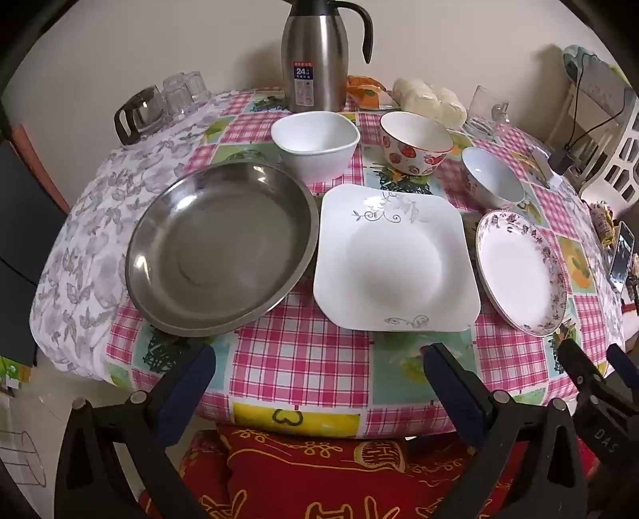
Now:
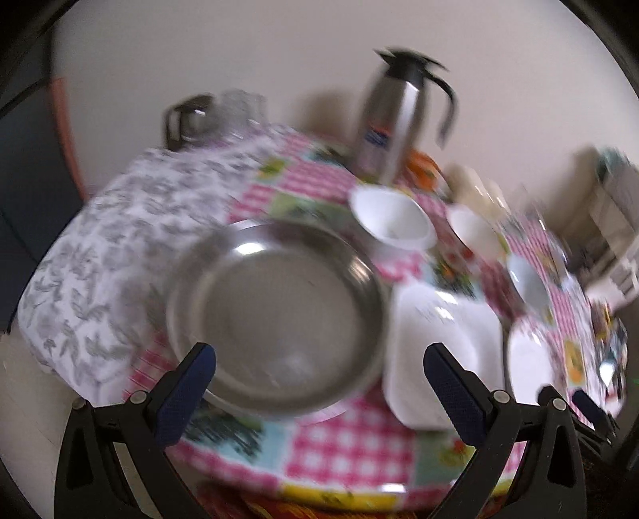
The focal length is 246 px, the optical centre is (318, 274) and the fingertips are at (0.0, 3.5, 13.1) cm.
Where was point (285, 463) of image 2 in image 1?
[232, 380]
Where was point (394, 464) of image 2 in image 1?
[347, 379]
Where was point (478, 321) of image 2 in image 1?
[434, 216]
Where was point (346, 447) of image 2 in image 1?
[292, 361]
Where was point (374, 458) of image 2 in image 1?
[323, 372]
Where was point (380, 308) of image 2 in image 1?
[309, 215]
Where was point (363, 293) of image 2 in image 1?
[291, 205]
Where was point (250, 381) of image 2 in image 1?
[202, 308]
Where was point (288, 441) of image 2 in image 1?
[233, 357]
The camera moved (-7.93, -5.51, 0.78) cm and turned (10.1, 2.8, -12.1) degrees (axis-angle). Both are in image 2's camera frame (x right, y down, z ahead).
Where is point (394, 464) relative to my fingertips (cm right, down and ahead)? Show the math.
In image 1: (347, 379)
Lens distortion: too large to triangulate
Estimated depth ≈ 17.3 cm
Right of the camera ≈ 7.3 cm
Down from the camera ≈ 18.1 cm
Offset = (right, down, depth) - fingertips = (7.3, 18.1, 17.3) - (0.0, 3.5, 13.1) = (7.3, 14.6, 4.2) cm
Is that point where the fingertips would close? no
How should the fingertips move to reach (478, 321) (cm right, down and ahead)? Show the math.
In image 1: (434, 216)
Lens distortion: too large to triangulate
Estimated depth ≈ 27.1 cm
Right of the camera ≈ 21.3 cm
Down from the camera ≈ 6.2 cm
Offset = (right, down, depth) - fingertips = (21.3, 6.2, 27.1) - (0.0, 3.5, 13.1) = (21.3, 2.7, 14.0) cm
Is that point where the fingertips would close? no
